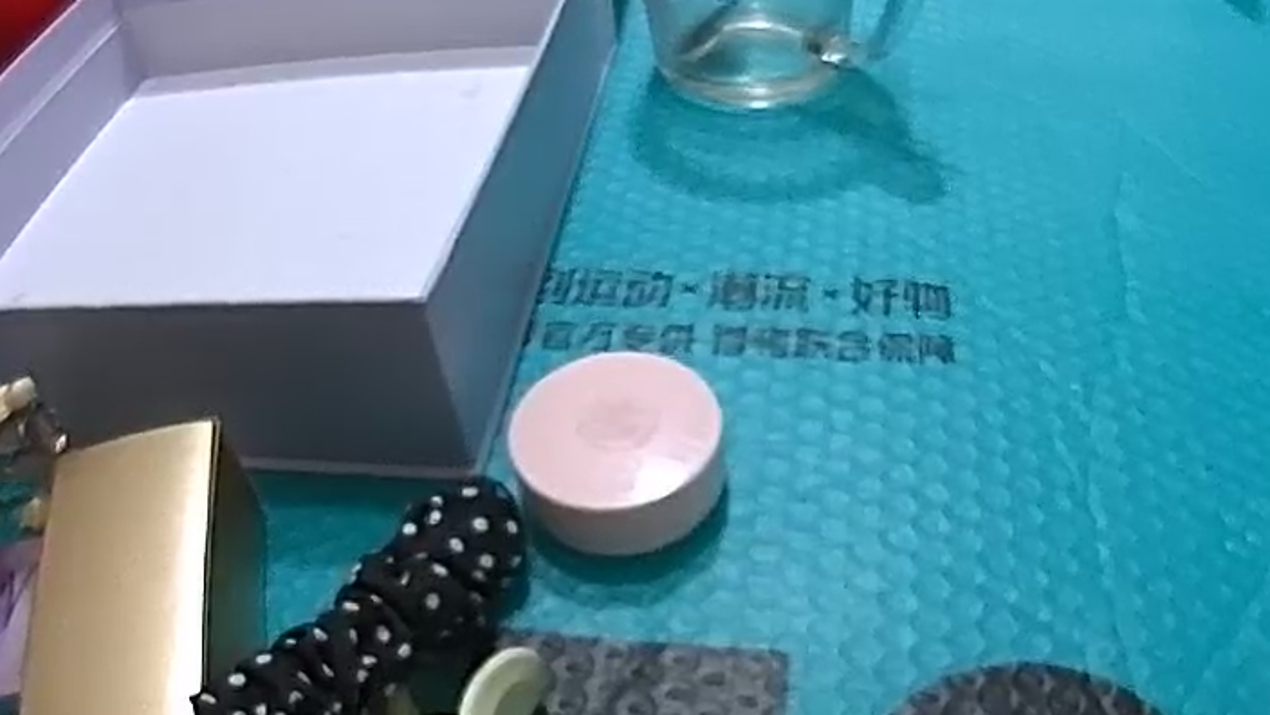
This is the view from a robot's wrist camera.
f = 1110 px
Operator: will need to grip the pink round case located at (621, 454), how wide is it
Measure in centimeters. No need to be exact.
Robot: approx. 5 cm
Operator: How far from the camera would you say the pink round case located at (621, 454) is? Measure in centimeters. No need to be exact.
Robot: approx. 25 cm
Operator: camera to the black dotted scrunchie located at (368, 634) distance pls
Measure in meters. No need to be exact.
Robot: approx. 0.21 m
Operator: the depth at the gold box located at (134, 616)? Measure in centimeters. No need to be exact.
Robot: approx. 21 cm
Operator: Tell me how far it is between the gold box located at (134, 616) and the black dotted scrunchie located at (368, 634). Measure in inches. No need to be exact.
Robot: approx. 2 in
